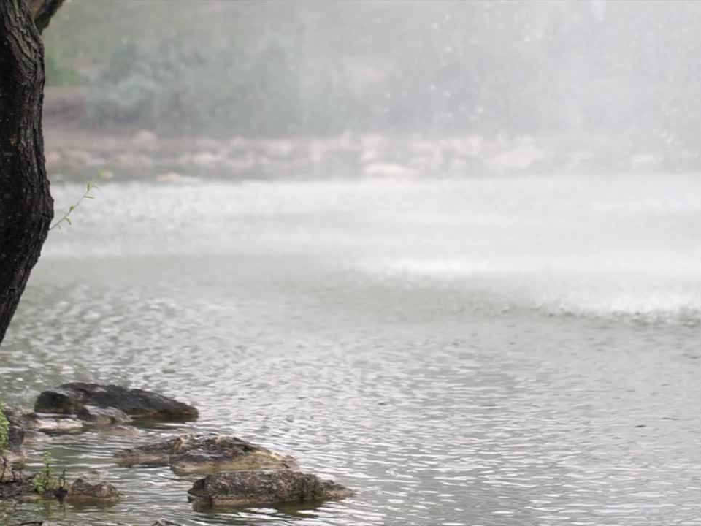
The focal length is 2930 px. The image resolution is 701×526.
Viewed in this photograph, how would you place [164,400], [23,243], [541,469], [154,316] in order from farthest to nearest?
[154,316] > [164,400] > [541,469] > [23,243]

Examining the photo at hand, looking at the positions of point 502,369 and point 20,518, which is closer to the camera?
point 20,518

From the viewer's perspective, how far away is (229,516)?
44.3 ft

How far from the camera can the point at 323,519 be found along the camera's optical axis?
1357 centimetres

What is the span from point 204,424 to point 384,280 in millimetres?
16939

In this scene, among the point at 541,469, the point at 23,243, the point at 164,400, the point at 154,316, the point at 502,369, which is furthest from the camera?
the point at 154,316

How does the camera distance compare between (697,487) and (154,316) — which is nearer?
(697,487)

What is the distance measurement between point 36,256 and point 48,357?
9.98 m

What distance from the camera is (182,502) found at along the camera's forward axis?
1402 centimetres

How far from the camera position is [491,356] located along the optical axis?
2360 cm

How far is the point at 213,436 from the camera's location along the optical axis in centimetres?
1612

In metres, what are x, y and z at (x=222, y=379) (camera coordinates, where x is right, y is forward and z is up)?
(-0.93, 21.32, -0.85)

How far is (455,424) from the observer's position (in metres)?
18.2

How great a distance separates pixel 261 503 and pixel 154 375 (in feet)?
25.0

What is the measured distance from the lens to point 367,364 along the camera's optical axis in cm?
2271

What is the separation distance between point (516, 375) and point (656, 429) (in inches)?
153

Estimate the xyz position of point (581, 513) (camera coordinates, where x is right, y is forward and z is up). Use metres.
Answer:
(1.11, 14.08, -1.20)

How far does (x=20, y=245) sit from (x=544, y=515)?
114 inches

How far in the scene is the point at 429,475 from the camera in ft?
51.0

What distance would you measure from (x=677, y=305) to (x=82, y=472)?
50.7 feet

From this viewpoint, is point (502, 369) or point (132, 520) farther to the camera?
point (502, 369)

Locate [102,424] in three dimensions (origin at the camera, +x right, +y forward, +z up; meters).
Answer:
(-1.52, 17.91, -0.99)

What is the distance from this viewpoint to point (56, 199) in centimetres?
6092
